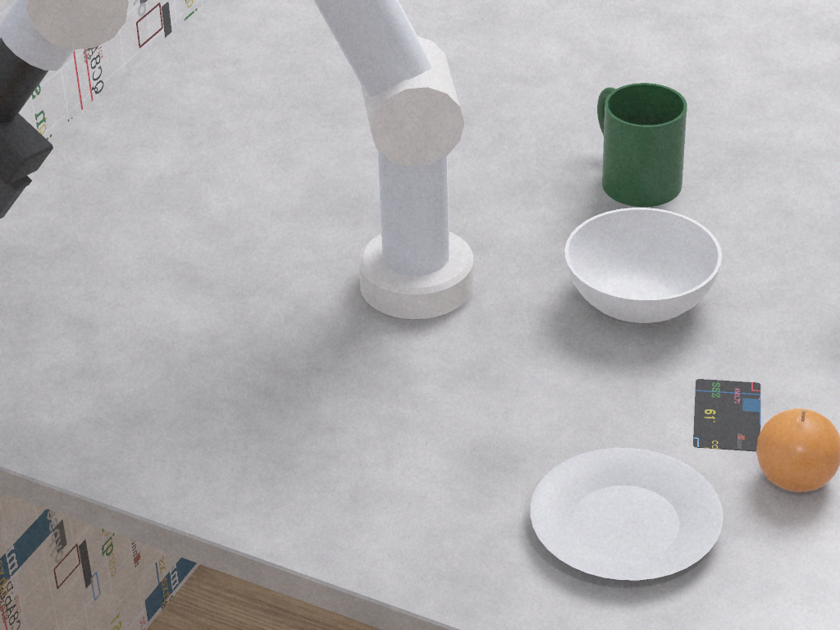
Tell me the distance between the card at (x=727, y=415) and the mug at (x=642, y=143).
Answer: It comes to 0.31 meters.
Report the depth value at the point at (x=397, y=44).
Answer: Its depth is about 1.70 meters.
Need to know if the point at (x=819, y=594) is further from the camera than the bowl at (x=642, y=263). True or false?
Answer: false
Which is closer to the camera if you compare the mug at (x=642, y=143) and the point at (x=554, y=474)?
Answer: The point at (x=554, y=474), I think.
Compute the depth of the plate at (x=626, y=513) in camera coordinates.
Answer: I'd say 1.64 meters.
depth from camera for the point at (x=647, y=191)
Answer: Roughly 1.96 meters.
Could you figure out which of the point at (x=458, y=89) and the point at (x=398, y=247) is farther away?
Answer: The point at (x=458, y=89) is farther.
